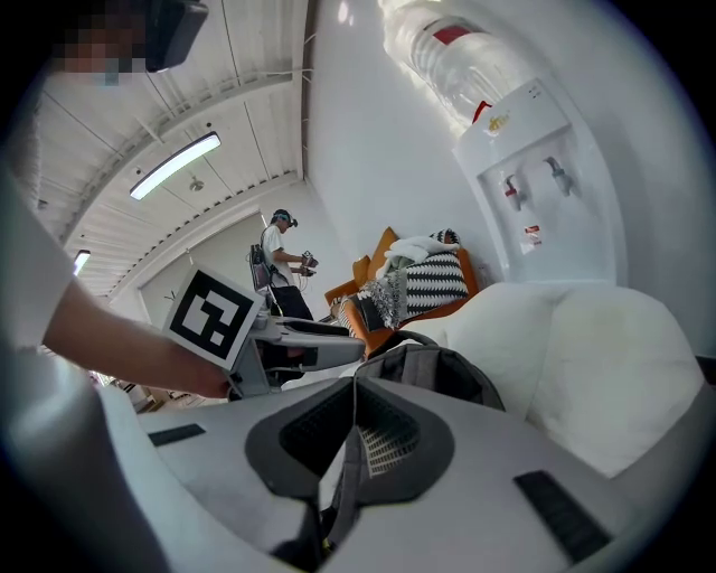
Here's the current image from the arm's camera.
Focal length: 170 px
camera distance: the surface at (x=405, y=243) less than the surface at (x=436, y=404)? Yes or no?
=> no
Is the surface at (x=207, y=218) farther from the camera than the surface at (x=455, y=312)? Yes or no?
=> yes
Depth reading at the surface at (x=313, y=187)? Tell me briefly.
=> 2.64 meters or so.
